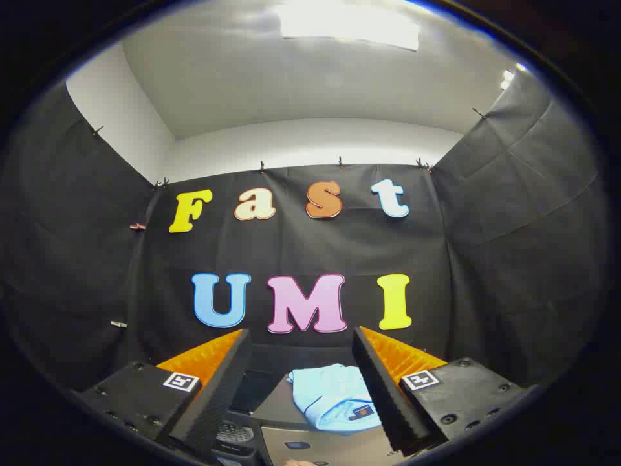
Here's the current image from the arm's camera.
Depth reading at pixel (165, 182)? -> ~121.2 centimeters
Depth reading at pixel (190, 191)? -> ~118.6 centimeters
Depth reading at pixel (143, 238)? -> ~102.3 centimeters
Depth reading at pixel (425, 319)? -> ~76.9 centimeters
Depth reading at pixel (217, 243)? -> ~100.6 centimeters
